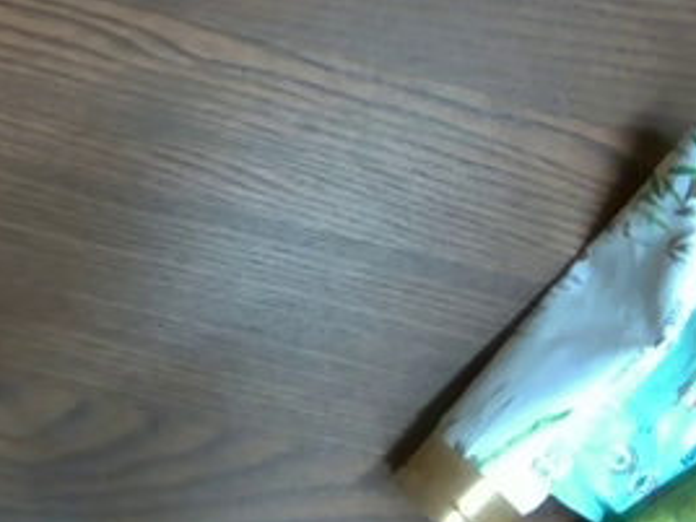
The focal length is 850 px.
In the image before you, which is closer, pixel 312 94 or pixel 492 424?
pixel 492 424

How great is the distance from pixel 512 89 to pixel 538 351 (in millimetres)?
114

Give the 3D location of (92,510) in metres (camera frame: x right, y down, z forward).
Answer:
(-0.108, 0.105, 0.340)

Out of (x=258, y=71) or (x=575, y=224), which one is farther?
(x=575, y=224)

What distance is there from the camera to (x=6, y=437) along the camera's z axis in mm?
333

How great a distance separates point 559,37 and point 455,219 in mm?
91

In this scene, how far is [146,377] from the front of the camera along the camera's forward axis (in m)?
0.345

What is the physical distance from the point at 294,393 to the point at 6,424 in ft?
0.398

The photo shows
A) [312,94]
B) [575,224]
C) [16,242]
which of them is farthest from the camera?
[575,224]

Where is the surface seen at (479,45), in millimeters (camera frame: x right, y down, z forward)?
(55, -92, 376)

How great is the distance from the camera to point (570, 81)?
38.4 cm

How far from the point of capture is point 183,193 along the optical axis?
34.9 centimetres

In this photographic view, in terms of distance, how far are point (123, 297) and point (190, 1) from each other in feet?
0.414

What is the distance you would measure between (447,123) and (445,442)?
0.444ft

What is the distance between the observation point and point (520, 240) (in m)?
0.379

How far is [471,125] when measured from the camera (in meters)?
0.375

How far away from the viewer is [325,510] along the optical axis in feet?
1.184

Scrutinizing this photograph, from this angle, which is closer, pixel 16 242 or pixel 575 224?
pixel 16 242

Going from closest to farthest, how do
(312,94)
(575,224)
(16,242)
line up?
(16,242) < (312,94) < (575,224)

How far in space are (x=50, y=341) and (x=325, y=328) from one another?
116 mm

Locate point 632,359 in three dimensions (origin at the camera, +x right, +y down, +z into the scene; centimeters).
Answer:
(10.6, 3.8, 33.2)

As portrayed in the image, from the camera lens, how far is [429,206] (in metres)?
0.371

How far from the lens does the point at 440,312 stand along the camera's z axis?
372 millimetres
